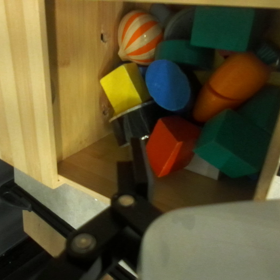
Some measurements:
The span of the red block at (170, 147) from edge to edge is 4.1 cm.
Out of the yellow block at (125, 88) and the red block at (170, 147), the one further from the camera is the yellow block.
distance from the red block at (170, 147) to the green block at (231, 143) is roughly 4.6 cm
